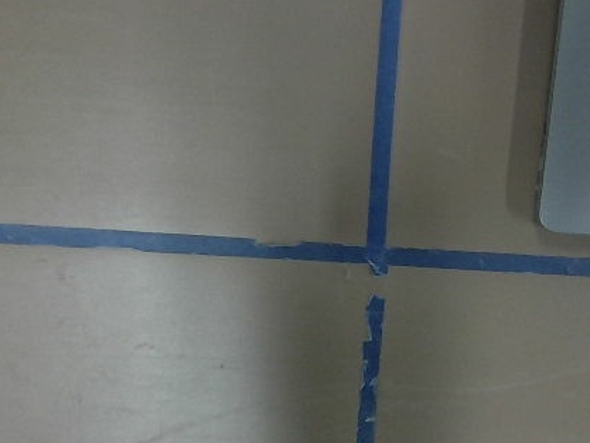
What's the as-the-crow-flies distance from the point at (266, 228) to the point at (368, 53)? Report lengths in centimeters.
Roughly 10.2 centimeters
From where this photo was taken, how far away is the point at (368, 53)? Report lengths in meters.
Roughly 0.326 meters
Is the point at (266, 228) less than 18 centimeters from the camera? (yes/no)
No
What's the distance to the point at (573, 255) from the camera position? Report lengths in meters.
Roughly 0.340 meters
